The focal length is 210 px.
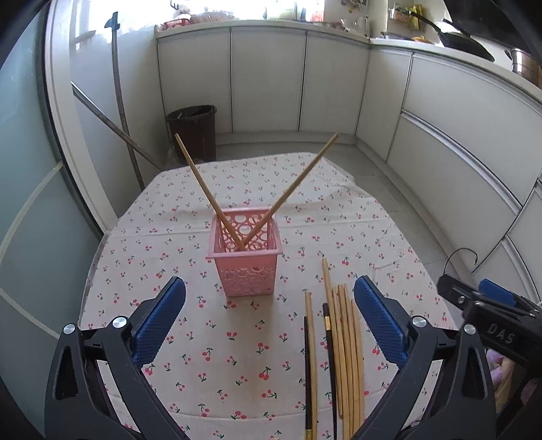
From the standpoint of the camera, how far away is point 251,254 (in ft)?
0.691

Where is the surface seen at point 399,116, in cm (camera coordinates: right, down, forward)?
(63.5, -51.7, 79.0)

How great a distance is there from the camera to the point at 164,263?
311 mm

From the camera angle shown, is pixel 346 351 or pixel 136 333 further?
pixel 346 351

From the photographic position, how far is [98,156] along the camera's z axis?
0.450 meters

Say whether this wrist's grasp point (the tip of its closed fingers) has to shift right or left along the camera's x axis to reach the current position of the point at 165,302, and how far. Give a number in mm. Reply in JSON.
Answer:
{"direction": "left", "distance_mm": 48}

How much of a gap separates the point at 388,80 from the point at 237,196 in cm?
103.4

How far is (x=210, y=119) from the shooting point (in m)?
0.867

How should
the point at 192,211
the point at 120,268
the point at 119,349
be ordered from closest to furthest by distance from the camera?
the point at 119,349, the point at 120,268, the point at 192,211

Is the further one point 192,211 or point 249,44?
point 249,44

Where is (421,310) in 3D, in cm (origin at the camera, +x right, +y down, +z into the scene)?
(24.5, 14.6, 25.2)

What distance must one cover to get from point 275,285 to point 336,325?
0.106m

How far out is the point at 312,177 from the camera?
0.493 meters

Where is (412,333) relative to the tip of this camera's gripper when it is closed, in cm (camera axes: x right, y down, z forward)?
(5.5, 0.9, -7.2)

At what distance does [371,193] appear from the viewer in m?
0.919

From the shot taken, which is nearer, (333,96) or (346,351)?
(346,351)

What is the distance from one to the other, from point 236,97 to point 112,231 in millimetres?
970

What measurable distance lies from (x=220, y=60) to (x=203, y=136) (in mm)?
452

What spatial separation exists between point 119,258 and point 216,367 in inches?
10.31

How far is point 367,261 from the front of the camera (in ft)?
1.074

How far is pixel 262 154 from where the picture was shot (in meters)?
1.139

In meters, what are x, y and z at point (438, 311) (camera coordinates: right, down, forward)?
(0.286, 0.154, 0.244)

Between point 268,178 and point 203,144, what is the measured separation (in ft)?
1.965

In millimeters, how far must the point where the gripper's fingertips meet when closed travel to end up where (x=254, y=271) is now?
108

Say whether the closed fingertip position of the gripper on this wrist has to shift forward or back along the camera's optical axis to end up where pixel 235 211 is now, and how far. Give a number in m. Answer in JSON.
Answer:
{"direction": "forward", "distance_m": 0.131}

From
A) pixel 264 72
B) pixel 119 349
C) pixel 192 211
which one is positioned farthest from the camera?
pixel 264 72

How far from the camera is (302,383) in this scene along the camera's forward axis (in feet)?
0.634
